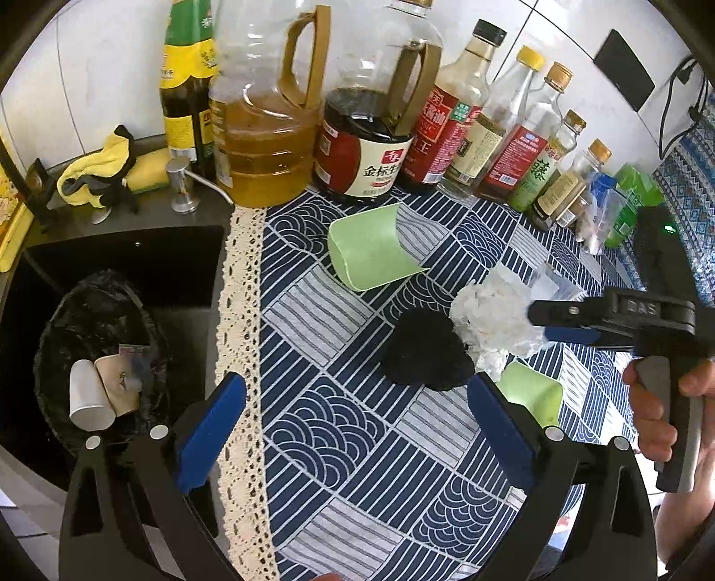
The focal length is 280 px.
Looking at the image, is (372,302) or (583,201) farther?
(583,201)

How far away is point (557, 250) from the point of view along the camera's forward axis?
1.283 ft

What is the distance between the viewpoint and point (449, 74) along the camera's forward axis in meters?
0.20

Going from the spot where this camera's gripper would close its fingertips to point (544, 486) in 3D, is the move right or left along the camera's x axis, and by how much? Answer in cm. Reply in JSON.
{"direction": "right", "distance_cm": 4.8}

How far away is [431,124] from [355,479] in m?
0.35

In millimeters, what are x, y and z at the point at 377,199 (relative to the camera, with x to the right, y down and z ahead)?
(22, -117, 311)

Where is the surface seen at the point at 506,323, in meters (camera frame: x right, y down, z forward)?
(0.124, 0.021, 0.209)

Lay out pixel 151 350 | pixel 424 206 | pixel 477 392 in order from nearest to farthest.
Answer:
pixel 477 392 < pixel 151 350 < pixel 424 206

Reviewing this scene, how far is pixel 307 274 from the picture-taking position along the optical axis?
0.26m

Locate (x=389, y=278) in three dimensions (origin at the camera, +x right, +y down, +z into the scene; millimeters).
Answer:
(28, -19, 254)

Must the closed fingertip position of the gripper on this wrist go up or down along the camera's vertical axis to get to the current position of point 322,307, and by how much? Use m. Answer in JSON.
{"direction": "up", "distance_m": 0.027}

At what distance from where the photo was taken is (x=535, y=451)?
0.06m

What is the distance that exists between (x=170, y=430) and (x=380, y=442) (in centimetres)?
17.7

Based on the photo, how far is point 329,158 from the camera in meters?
0.26

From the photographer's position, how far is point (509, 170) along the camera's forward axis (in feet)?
1.08

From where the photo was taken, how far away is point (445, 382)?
0.685 ft

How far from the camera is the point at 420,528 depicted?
0.564ft

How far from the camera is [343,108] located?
8.42 inches

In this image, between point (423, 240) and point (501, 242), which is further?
point (501, 242)

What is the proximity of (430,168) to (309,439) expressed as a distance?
31.6cm

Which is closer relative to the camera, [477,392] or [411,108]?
[477,392]

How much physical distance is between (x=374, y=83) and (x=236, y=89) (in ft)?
0.44

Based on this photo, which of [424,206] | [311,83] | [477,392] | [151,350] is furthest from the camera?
[424,206]

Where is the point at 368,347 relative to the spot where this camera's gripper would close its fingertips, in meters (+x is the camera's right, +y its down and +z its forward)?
(0.009, 0.008, 0.109)

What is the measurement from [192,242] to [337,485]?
0.29 metres

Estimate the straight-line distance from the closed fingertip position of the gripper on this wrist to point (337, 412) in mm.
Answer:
98

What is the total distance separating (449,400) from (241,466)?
7.40 inches
